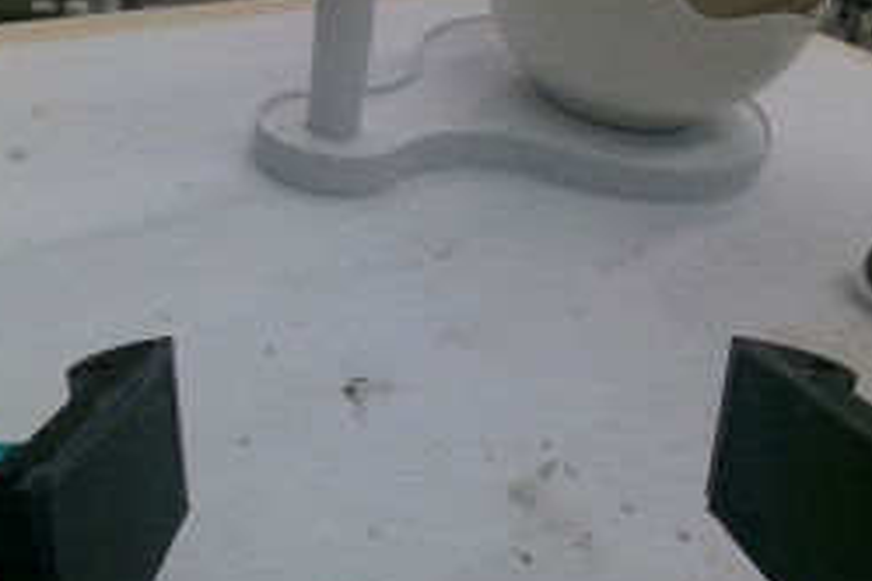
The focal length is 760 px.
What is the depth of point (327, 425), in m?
0.191
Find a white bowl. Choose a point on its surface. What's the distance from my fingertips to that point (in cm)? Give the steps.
Where the fingertips would meet: pixel (446, 428), depth ≈ 11.4 cm
White bowl: pixel (653, 40), depth ≈ 27.7 cm
Forward = object depth − fingertip depth = 27.7 − 11.4 = 16.3 cm
Right of the fingertips ≈ 8.9 cm
Down from the fingertips ≈ -13.1 cm
Distance = √(forward² + right² + down²) = √(16.3² + 8.9² + (-13.1)²) = 22.7 cm
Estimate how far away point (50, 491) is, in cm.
6.7
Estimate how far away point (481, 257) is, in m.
0.258
